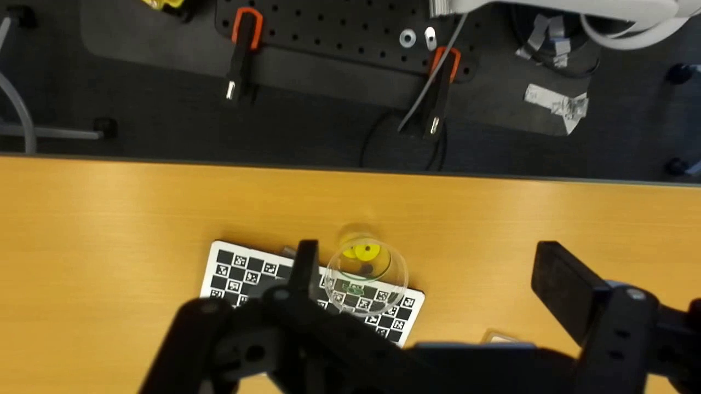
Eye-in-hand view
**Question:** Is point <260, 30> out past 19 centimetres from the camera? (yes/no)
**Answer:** Yes.

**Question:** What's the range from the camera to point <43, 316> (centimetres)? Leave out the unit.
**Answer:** 55.8

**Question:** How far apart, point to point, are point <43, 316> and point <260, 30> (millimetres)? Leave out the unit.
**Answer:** 491

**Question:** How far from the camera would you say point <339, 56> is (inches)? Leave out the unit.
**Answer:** 18.8

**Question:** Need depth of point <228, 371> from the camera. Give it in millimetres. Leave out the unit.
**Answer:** 110

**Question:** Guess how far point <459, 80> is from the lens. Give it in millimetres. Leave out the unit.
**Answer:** 493

